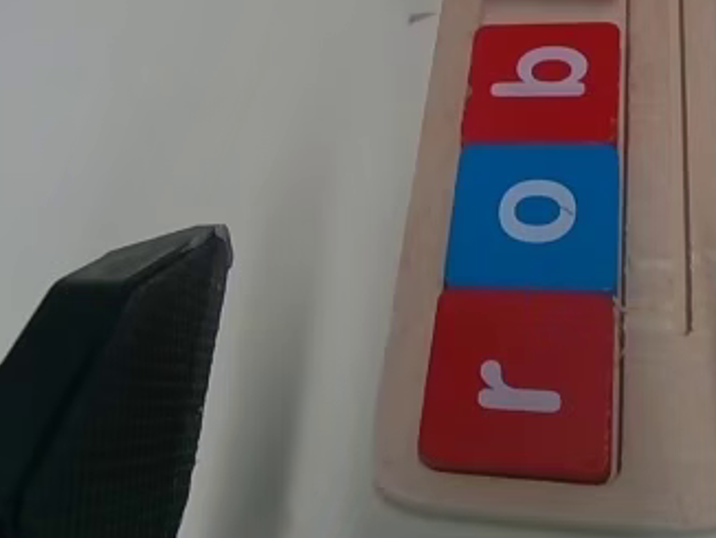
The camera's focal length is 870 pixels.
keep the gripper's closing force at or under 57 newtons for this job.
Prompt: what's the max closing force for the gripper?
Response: 57 newtons

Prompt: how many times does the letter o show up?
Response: the letter o shows up one time.

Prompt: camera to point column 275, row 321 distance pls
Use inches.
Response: 6.7 inches

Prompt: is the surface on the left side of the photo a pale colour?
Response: yes, it's pale

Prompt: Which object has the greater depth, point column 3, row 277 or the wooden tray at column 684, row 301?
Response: Point column 3, row 277

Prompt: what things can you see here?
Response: there's a wooden tray holding red and blue letter tiles, a pale surface and a black gripper finger.

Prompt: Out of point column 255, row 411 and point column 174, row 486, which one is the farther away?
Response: Point column 255, row 411

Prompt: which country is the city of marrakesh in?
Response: morocco

